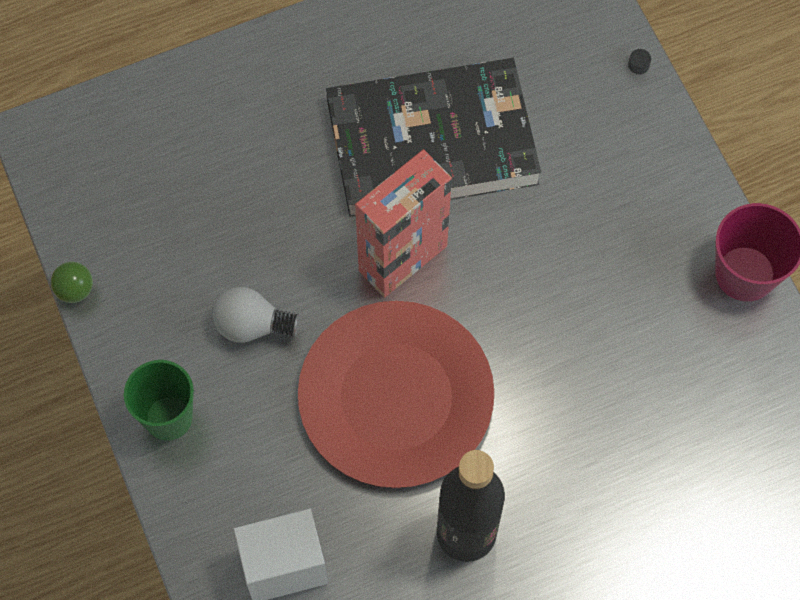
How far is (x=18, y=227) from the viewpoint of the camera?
2726 millimetres

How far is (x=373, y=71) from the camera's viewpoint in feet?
6.25

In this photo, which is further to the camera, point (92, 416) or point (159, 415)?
point (92, 416)

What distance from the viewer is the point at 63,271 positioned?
1.77 m

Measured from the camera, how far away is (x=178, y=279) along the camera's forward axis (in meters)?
1.81

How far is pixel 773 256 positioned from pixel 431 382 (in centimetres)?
38.2

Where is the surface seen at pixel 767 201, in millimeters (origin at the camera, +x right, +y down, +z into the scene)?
(582, -156, 2745)

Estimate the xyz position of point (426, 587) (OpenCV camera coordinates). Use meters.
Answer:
(0.026, 0.281, 1.695)

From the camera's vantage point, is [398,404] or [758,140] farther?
[758,140]

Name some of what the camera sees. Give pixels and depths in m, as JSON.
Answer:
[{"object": "book", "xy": [440, 121], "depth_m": 1.850}, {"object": "bulb", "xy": [251, 316], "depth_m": 1.744}]

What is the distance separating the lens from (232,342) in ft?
5.87

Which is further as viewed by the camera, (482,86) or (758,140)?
(758,140)

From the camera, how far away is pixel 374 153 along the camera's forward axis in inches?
72.27

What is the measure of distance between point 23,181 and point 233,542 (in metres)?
0.46

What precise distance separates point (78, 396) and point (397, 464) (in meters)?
1.02

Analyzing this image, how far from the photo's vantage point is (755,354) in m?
1.78

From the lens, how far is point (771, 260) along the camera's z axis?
1.81m

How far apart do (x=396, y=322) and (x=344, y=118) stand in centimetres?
23.4
